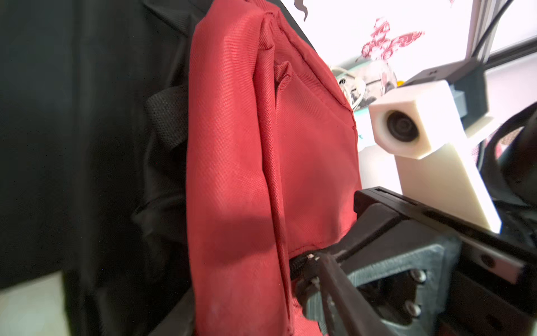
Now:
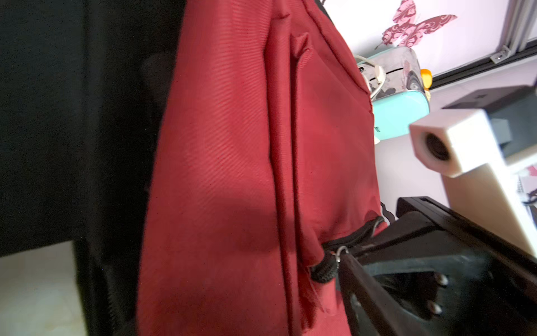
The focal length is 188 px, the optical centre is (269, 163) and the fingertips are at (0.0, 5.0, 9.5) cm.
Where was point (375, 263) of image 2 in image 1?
[353, 273]
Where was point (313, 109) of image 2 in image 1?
[297, 127]
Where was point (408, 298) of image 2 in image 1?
[383, 303]
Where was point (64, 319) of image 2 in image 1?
out of view
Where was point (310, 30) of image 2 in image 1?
[293, 58]
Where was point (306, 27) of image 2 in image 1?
[288, 55]
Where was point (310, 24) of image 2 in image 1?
[293, 52]
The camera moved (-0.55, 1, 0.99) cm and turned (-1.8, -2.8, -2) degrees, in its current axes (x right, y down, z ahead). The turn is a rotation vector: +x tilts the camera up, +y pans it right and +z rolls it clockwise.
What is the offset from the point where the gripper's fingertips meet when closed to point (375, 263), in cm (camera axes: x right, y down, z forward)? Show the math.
In image 1: (353, 273)
Lens distortion: small
Corrected for the turn = (353, 273) rotated by (1.8, 2.8, 2) degrees = (359, 271)
Shift in x = 359 − 375 = -16 px
Pixels from centre = 359 − 269 = 90 px
Depth = (focal length × move right − pixels from centre × move ahead) / shift = (188 × (-0.55) − 90 × 0.99) / (-16) = (-103.4 − 89.1) / (-16) = -192.5 / (-16) = 12.0 cm
Right of the camera ≈ 6.8 cm
Down from the camera ≈ 6.0 cm
Offset = (right, down, depth) − fingertips = (6.8, 6.0, 12.0) − (0.0, 5.0, 9.5) = (6.8, 1.0, 2.5) cm
Would closing now pinch that exact spot? no
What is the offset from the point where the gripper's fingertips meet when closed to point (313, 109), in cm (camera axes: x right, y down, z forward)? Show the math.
In image 1: (297, 127)
Lens distortion: small, but non-square pixels can throw off triangulation
Depth ≈ 13.2 cm
Right of the camera ≈ 3.1 cm
Down from the camera ≈ -3.5 cm
Offset = (right, down, depth) − fingertips = (3.1, -3.5, 13.2) − (0.0, 5.0, 9.5) = (3.1, -8.5, 3.7) cm
Would closing now pinch that exact spot? no
